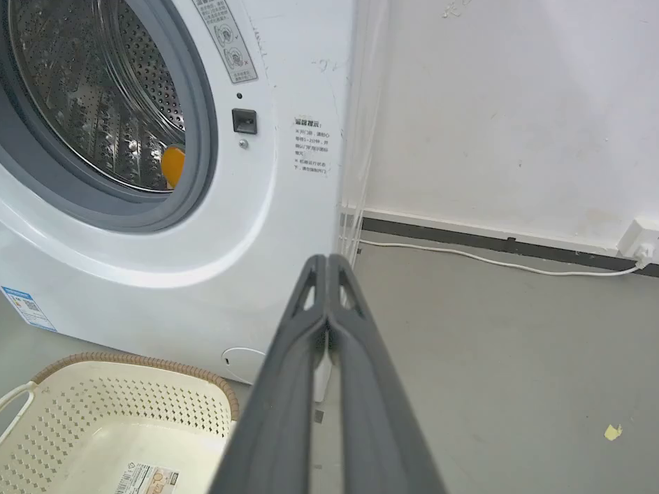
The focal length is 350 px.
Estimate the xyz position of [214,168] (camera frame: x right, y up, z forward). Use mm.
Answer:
(-123, 84, 354)

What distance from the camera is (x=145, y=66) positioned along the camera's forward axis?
547mm

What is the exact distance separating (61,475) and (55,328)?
0.269 metres

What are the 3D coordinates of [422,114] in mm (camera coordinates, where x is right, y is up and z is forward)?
(207, 300, 765)

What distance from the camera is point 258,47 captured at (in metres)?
0.269

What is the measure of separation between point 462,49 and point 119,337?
2.792 feet

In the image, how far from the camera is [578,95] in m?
0.689

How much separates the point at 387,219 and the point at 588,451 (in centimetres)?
62.5

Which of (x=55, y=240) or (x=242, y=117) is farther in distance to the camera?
(x=55, y=240)

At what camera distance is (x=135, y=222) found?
1.390 ft

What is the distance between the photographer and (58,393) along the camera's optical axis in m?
0.470

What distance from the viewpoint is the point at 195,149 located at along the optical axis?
13.21 inches

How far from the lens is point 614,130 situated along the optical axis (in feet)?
2.343

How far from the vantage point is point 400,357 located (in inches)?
26.80

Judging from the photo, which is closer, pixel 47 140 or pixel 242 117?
pixel 242 117

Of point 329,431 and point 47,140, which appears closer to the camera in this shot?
point 47,140

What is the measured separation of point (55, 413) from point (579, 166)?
1092 millimetres
